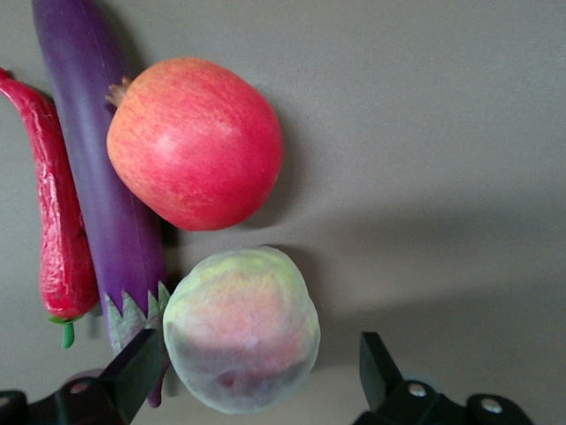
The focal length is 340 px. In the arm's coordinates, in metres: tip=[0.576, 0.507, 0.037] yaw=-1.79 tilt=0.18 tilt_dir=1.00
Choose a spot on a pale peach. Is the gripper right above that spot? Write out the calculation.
Pale peach: pixel (243, 340)
Going straight down, the gripper lands at: (262, 338)
Error right in the image ≈ -0.002 m
Error up in the image ≈ 0.009 m
Image right, in the arm's axes = (cos(yaw), sin(yaw)) = (cos(-1.79), sin(-1.79)) = (-0.217, -0.976)
Image up, in the arm's axes = (-sin(yaw), cos(yaw)) = (0.976, -0.217)
Move = error right · image right + error up · image up = -0.002 · (-0.217, -0.976) + 0.009 · (0.976, -0.217) = (0.009, 0.000) m
Target = tip + move = (0.576, 0.507) + (0.009, 0.000) = (0.585, 0.507) m
Distance to move = √(0.009² + 0.000²) = 0.009 m
Lined up (within 0.02 m)? 0.009 < 0.02, so yes
